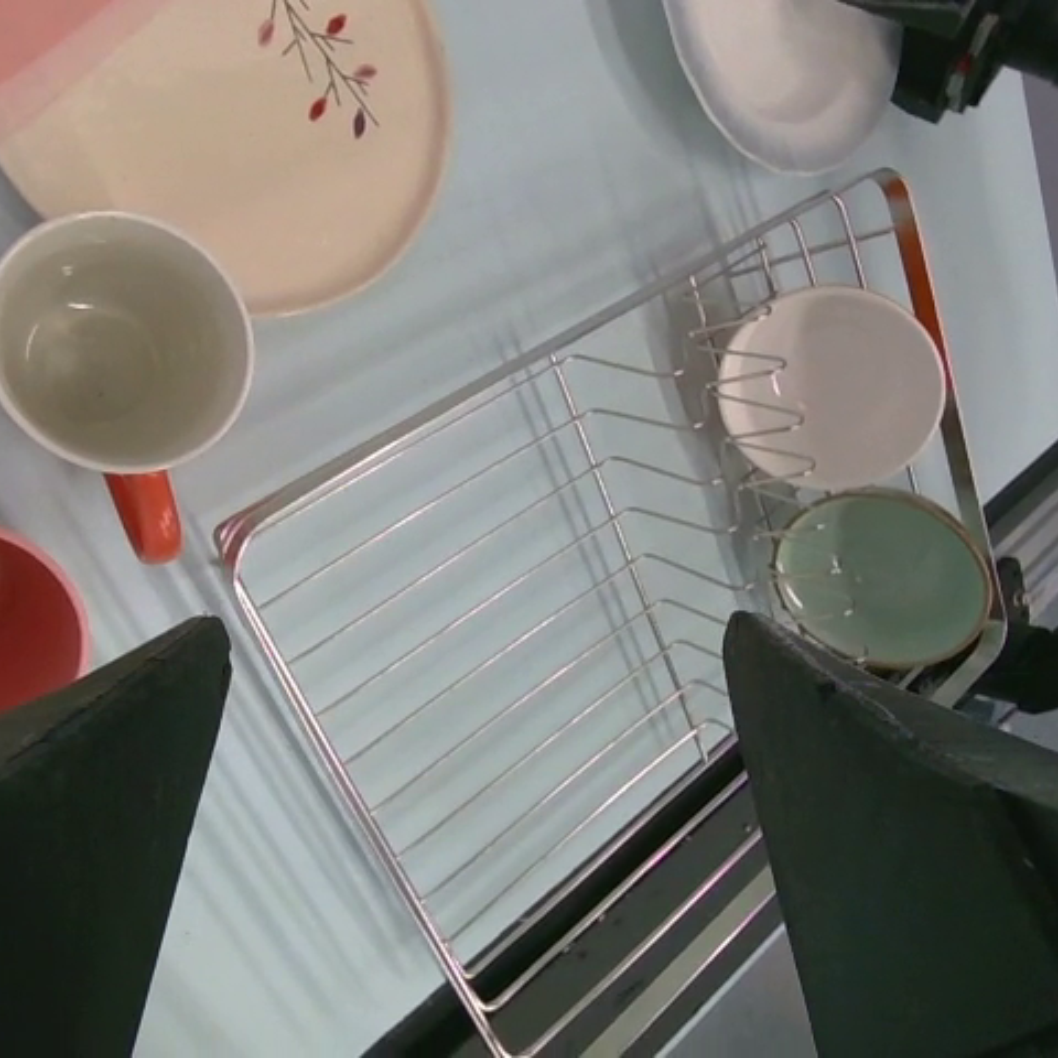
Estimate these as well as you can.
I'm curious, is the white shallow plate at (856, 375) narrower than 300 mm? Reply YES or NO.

YES

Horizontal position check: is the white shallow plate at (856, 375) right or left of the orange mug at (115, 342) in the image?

right

